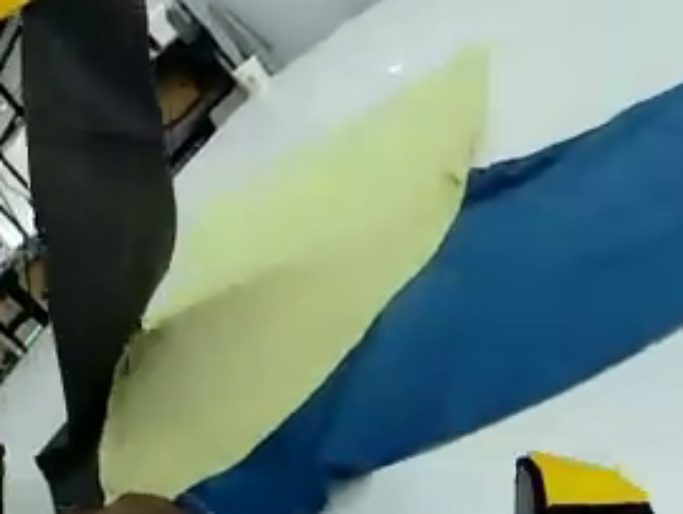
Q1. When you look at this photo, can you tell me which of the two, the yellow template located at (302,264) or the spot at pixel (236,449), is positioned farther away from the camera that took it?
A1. yellow template located at (302,264)

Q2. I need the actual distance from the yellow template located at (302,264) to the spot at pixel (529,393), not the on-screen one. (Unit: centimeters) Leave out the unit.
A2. 19.7

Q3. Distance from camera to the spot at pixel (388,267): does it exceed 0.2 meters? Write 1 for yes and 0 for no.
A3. 1

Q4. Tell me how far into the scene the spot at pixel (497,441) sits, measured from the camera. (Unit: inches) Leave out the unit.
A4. 9.4

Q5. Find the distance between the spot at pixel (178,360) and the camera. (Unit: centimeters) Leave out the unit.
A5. 34.6

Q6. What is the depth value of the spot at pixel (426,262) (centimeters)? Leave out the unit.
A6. 34.8

